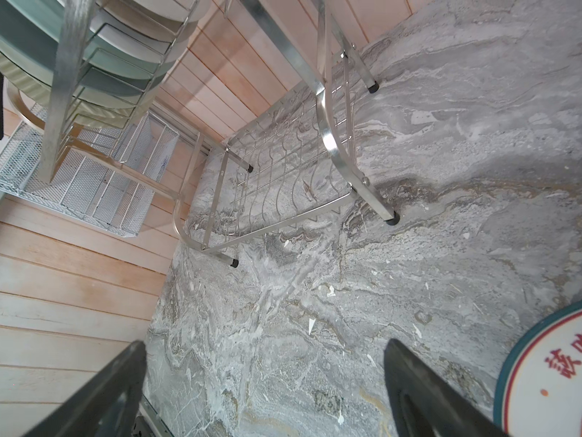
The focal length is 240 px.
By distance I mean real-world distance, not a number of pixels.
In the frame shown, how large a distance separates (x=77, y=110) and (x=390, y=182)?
1.198ft

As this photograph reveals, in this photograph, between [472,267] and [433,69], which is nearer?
[472,267]

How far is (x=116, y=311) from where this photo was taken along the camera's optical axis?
0.663 metres

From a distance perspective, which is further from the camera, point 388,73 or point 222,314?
point 222,314

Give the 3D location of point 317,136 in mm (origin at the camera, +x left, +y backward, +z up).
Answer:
(-46, -470, 146)

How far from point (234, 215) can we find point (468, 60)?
0.465 m

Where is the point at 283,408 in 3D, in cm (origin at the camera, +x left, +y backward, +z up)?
(1.1, -30.7, -22.1)

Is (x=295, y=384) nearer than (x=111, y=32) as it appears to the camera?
No

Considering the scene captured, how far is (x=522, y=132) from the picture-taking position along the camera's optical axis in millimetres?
263

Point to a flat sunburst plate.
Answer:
[574,370]

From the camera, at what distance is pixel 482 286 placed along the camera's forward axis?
0.772 feet

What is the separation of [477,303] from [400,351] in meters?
0.191

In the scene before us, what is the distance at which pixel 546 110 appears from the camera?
258 mm

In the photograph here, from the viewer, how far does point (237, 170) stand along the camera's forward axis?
64.0 centimetres

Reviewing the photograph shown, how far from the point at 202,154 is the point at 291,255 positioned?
2.209 ft

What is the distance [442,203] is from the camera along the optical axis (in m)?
0.283

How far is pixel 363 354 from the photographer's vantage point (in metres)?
0.273

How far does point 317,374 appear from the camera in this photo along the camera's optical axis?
0.297m
